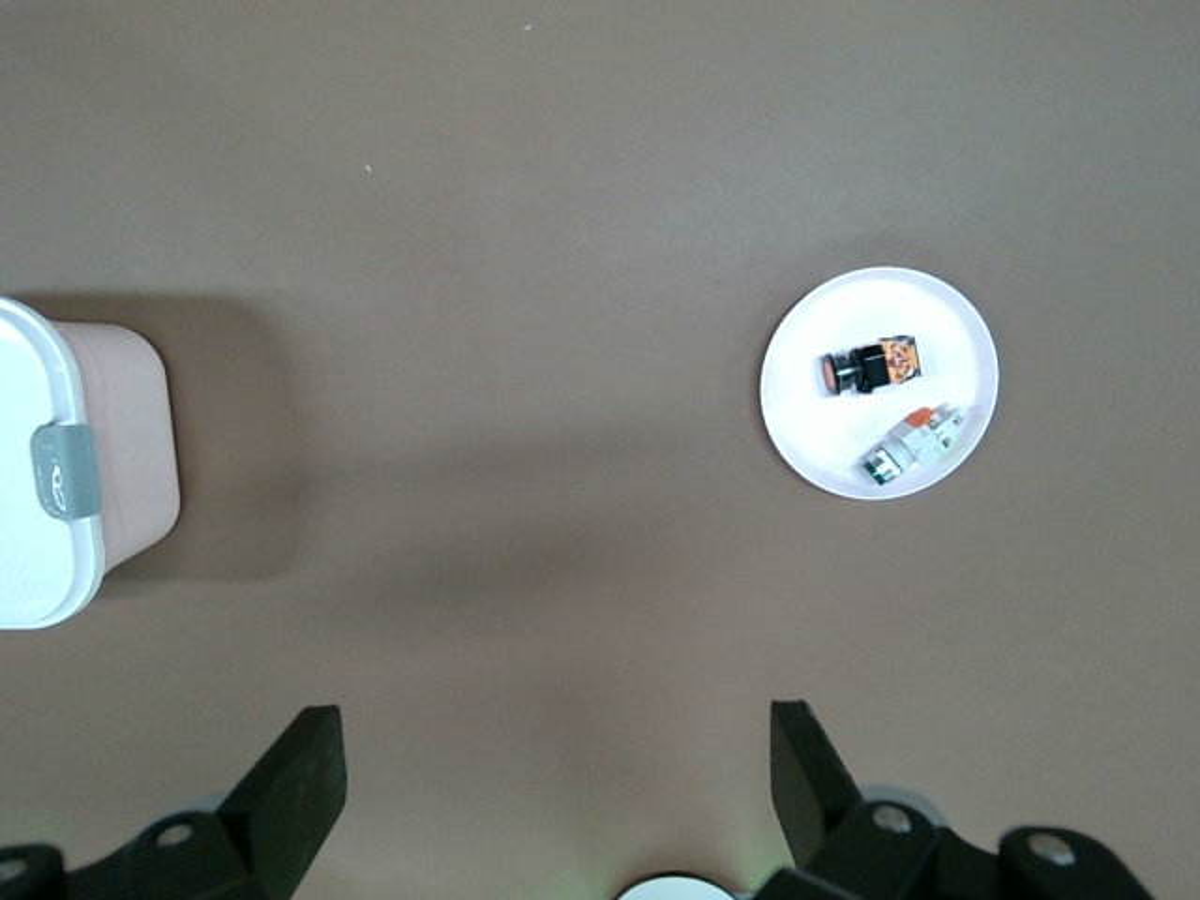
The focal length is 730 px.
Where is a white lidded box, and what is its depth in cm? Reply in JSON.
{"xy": [59, 469], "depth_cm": 49.0}
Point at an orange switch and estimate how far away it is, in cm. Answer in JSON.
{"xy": [863, 366], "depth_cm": 55.7}
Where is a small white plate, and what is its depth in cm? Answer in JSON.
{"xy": [818, 441], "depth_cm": 59.5}
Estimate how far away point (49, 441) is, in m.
0.487
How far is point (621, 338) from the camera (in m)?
0.599
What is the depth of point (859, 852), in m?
0.097
